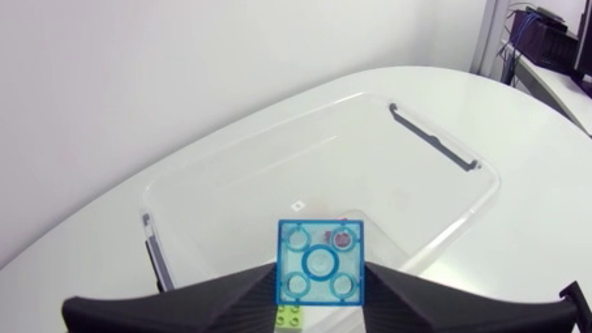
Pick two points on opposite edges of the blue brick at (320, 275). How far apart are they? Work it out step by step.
Real size ≈ 3.1 cm
Edges: (320, 220), (320, 306)
Apparent size = 306 - 220 = 86 px
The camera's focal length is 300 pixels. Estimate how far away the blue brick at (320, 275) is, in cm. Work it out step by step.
Depth = focal length × real size / apparent size = 300 × 3.1 / 86 = 10.8 cm
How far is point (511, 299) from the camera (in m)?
0.324
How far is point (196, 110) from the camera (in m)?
0.529
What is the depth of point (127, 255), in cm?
37.5
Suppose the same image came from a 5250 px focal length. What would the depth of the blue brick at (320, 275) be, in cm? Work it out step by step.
Depth = focal length × real size / apparent size = 5250 × 3.1 / 86 = 189.2 cm
